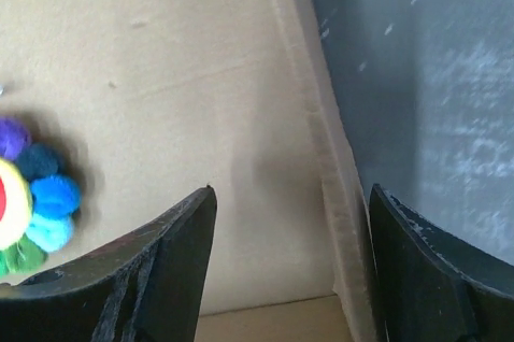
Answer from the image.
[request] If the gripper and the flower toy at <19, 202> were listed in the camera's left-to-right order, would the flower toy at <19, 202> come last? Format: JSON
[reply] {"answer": "no"}
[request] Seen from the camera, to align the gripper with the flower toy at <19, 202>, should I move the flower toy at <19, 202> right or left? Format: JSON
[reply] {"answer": "right"}
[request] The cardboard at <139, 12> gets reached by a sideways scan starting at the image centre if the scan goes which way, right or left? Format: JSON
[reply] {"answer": "left"}
